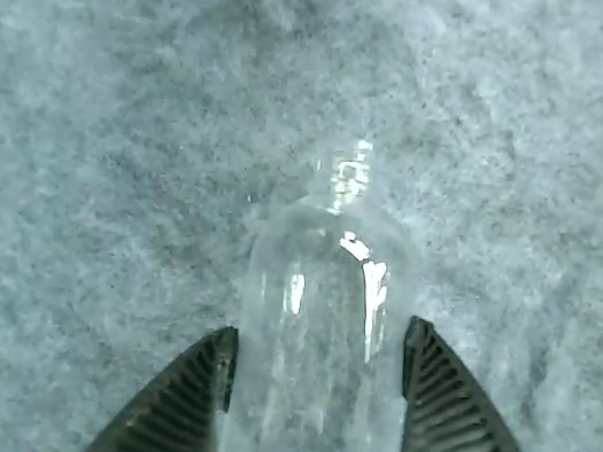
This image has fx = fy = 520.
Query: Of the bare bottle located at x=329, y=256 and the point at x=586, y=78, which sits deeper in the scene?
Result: The point at x=586, y=78.
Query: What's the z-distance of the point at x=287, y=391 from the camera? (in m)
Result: Approx. 0.133 m.
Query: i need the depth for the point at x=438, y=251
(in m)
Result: Approx. 0.148 m.
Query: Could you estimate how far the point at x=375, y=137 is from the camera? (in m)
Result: Approx. 0.153 m.
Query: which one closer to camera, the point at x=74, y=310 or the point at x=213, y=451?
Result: The point at x=213, y=451.
